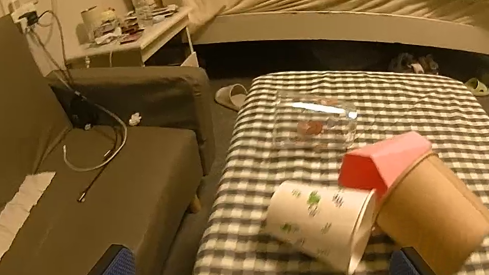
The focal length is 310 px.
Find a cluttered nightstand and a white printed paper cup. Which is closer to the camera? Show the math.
Cluttered nightstand: at (136, 51), depth ≈ 96.1 cm
White printed paper cup: at (324, 221), depth ≈ 23.4 cm
Compare the depths: 23.4 < 96.1
Answer: white printed paper cup
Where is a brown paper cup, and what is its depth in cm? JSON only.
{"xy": [431, 214], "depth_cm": 21.5}
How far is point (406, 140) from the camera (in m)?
0.299
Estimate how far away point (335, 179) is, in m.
0.343
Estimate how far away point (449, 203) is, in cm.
21.1
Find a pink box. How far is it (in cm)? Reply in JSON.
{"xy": [375, 166], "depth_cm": 26.5}
